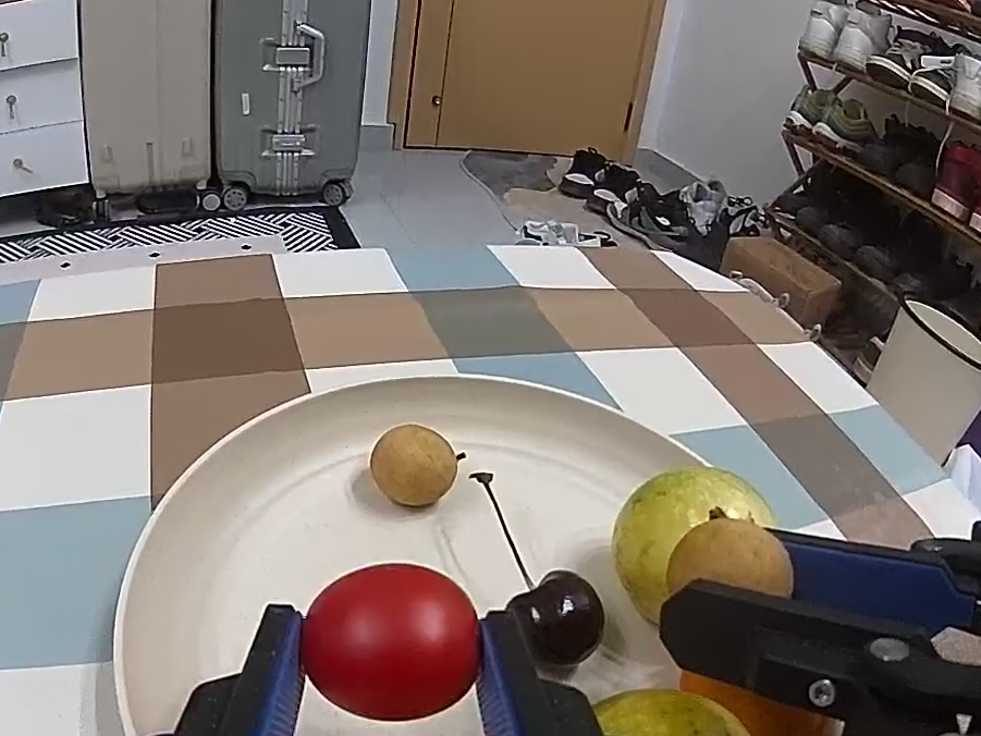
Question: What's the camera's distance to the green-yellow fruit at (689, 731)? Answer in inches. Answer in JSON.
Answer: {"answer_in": 5.4}

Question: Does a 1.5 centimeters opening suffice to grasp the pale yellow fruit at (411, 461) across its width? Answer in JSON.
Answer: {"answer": false}

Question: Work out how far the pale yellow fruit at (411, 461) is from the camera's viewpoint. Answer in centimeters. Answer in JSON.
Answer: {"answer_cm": 22.5}

